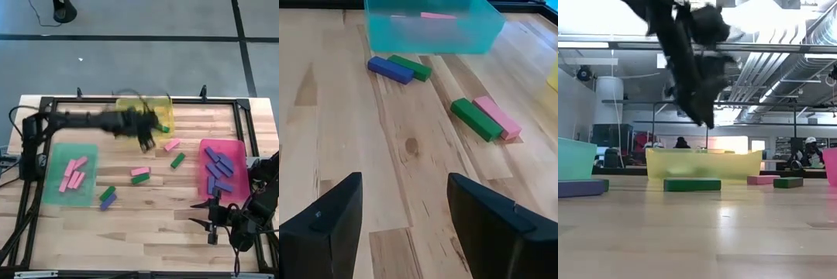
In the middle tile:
The off-center distance of the green tray @ (433, 35) from the gripper centerline is 7 cm to the right.
To line the gripper up with the blue-purple block @ (389, 69), it should move 1 cm to the left and 2 cm up.
Moving straight along its axis, the tool tip reaches the level of the green tray @ (433, 35) after 40 cm.
Ignoring sideways offset, the blue-purple block @ (389, 69) is ahead of the fingertips along the approach axis by 32 cm.
